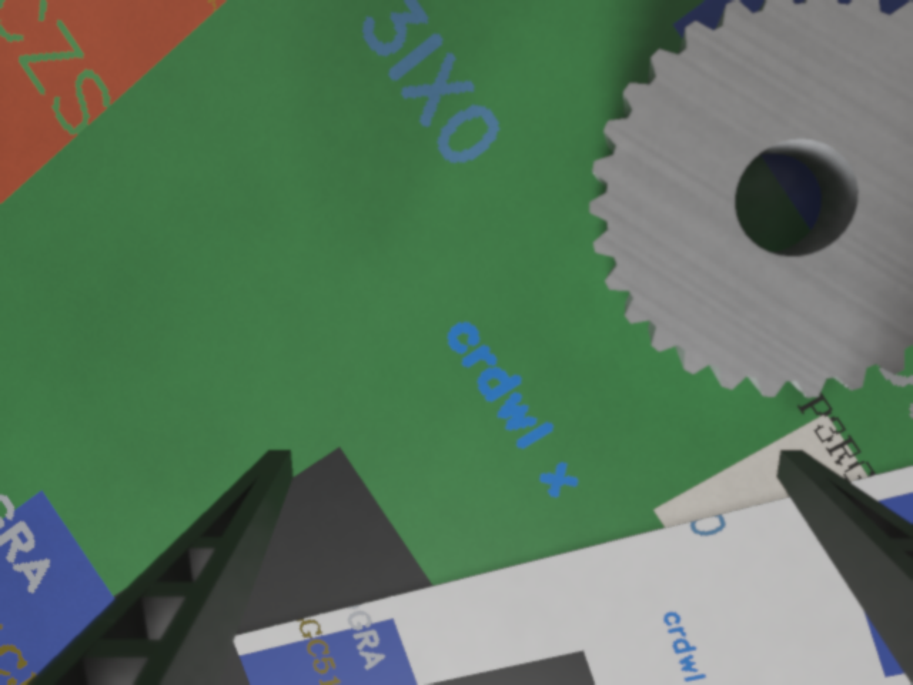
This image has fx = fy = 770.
The gear near (694, 167): left or right of the hand? Reply in plain English.
Measured against the claw, the gear near (694, 167) lies right.
The surface at (87, 511): left or right of the hand? Reply in plain English.
Measured against the claw, the surface at (87, 511) lies left.
The surface at (87, 408): left or right of the hand? Reply in plain English.
Measured against the claw, the surface at (87, 408) lies left.
For the fingers to point straight at the surface at (579, 487), how much horizontal and vertical travel is needed, in cm? Reply in plain English.
Aiming the tool tip at the surface at (579, 487) without moving forward requires 0.9 centimeters right and 1.0 centimeters down.
